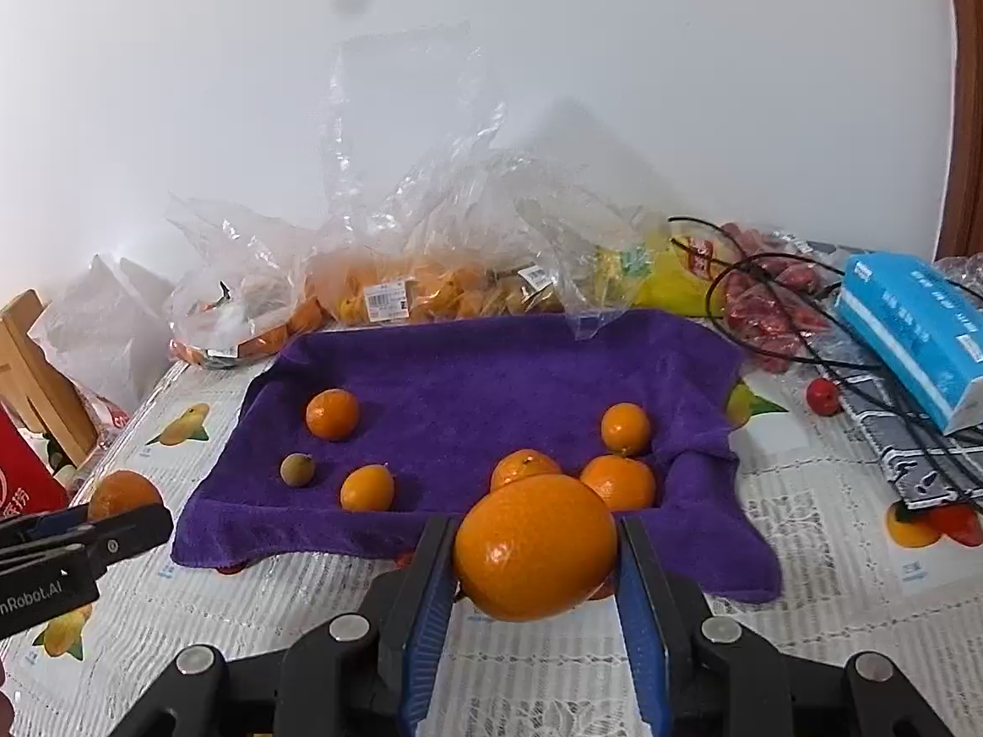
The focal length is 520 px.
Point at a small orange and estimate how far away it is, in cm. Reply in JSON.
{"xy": [335, 414], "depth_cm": 36.9}
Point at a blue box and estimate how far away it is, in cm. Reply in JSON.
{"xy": [963, 371], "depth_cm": 25.6}
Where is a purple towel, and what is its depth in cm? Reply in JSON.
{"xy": [457, 394], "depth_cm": 40.8}
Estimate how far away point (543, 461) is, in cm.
29.3
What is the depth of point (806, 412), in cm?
34.6
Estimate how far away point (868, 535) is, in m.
0.255
